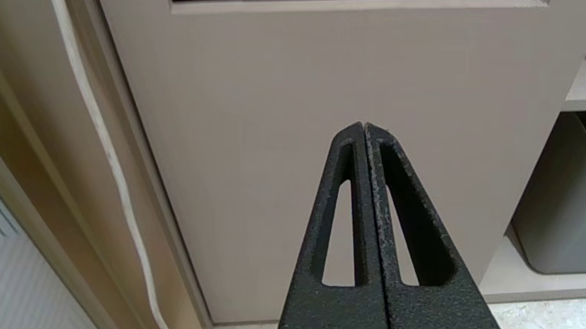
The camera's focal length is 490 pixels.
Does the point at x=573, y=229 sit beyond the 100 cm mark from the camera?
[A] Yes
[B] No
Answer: B
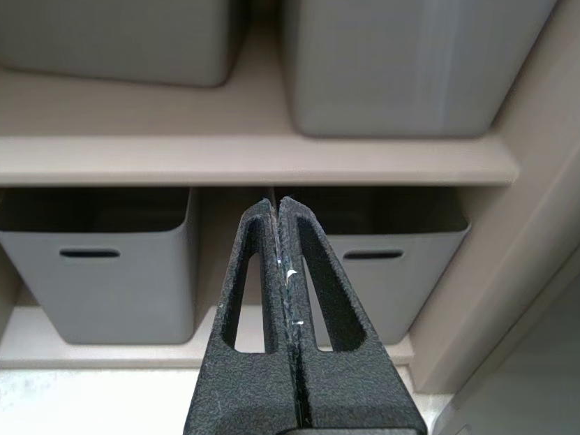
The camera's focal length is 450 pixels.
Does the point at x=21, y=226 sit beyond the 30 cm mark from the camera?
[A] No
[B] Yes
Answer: B
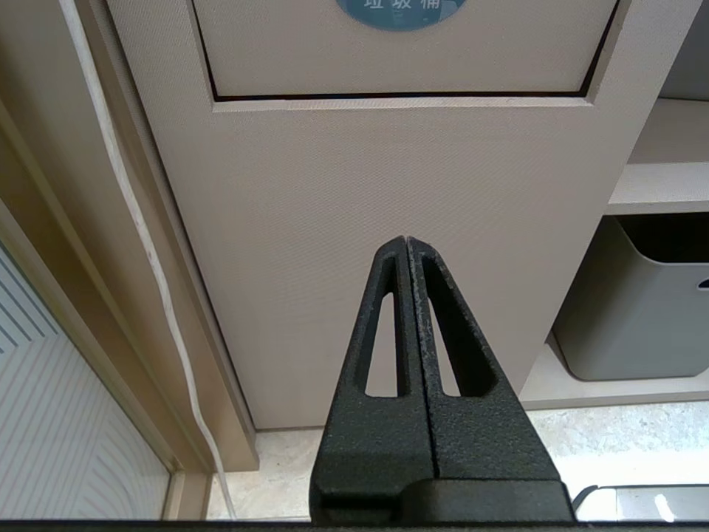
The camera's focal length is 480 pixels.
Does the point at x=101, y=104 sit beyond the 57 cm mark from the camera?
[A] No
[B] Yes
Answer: A
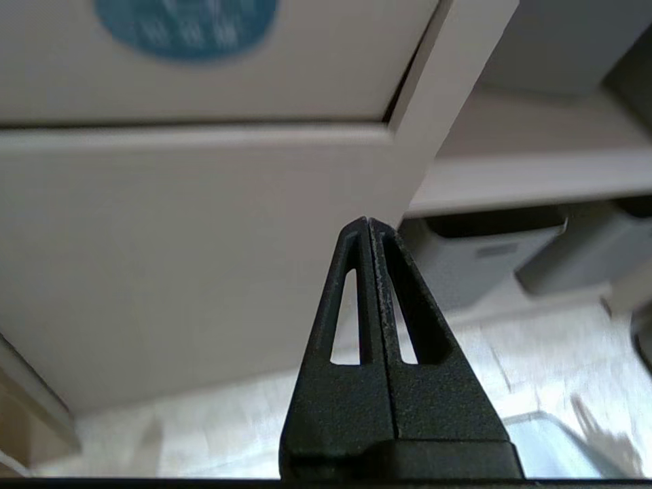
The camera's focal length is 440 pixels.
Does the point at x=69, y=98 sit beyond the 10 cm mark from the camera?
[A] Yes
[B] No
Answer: A
